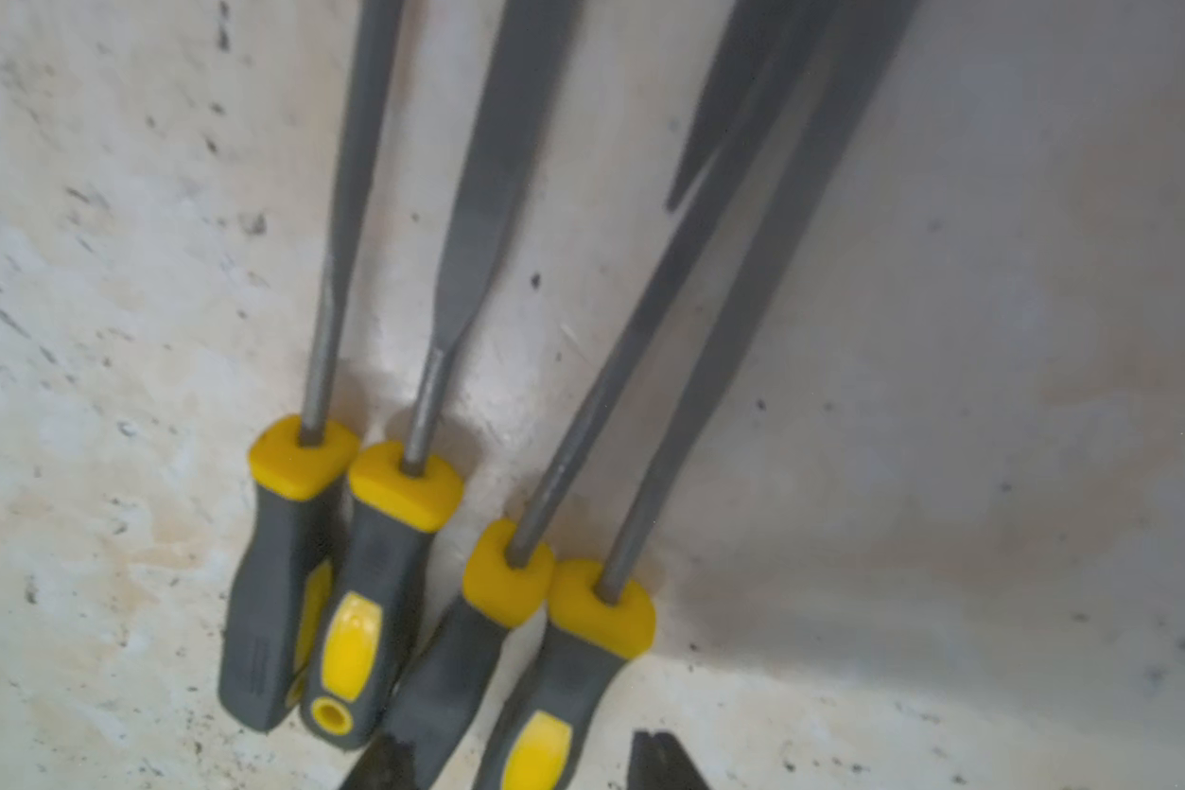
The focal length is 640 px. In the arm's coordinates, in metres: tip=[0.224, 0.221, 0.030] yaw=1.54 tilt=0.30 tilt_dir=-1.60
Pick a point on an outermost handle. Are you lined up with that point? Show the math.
Outermost handle: at (530, 754)
Going straight down, the gripper lands at: (541, 702)
Offset right in the picture ~ -0.001 m
Offset up in the picture ~ -0.010 m
Picture right, in the arm's axes = (cos(yaw), sin(yaw)) = (cos(1.54), sin(1.54)) = (0.031, 1.000)
Picture up, in the arm's axes = (-sin(yaw), cos(yaw)) = (-1.000, 0.031)
Move = offset right * picture right + offset up * picture up = -0.001 * (0.031, 1.000) + (-0.010) * (-1.000, 0.031) = (0.010, -0.001) m
Goal = tip + move = (0.224, 0.221) + (0.010, -0.001) = (0.234, 0.220) m
Length of the move = sqrt(0.010**2 + (-0.001)**2) = 0.010 m
Lined up (within 0.02 m)? 0.010 < 0.02, so yes
